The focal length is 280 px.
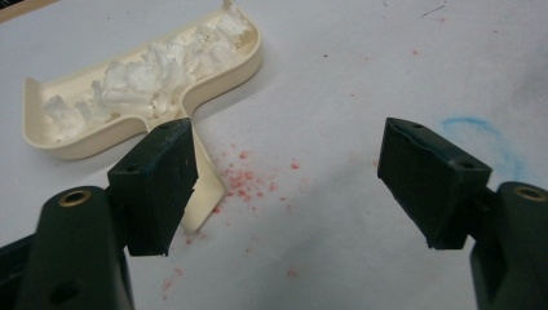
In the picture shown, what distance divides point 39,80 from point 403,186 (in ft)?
0.96

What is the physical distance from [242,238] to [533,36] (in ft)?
0.77

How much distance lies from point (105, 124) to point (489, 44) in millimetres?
262

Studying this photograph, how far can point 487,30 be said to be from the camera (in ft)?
0.66

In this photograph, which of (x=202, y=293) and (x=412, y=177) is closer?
(x=412, y=177)

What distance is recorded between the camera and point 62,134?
19.1 cm

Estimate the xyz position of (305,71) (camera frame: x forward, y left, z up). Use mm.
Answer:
(202, -24, 60)

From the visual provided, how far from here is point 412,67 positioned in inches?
7.53

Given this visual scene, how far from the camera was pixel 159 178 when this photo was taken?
0.08m

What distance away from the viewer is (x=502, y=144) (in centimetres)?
15.4

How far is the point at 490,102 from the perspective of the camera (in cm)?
16.8

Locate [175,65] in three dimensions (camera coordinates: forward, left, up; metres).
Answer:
(0.183, 0.064, 0.059)

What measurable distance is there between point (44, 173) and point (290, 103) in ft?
0.56

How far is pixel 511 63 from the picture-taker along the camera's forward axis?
18.2 centimetres

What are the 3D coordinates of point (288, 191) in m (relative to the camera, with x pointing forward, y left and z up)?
(0.155, -0.009, -0.021)

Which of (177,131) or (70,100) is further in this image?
(70,100)

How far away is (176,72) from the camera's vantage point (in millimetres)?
183

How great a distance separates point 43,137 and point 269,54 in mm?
174

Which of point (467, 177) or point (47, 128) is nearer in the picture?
point (467, 177)

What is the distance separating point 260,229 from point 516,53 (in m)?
0.20

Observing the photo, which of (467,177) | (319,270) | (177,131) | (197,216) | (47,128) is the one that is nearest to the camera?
(467,177)

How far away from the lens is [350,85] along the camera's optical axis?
0.19m

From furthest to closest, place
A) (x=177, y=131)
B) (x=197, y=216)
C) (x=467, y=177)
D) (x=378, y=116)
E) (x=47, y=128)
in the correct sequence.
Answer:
(x=47, y=128) → (x=378, y=116) → (x=197, y=216) → (x=177, y=131) → (x=467, y=177)
